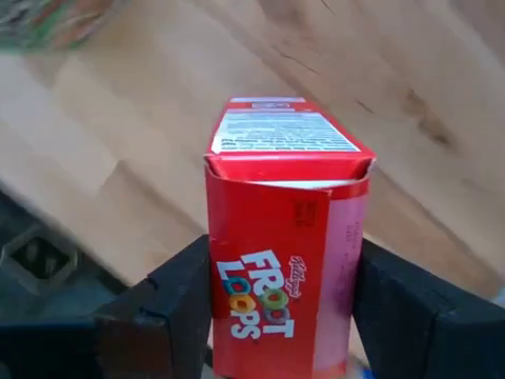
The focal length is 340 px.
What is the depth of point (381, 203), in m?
0.25
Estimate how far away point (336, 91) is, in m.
0.22
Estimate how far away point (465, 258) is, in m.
0.25
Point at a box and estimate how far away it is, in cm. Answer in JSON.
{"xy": [288, 166], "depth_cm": 7.7}
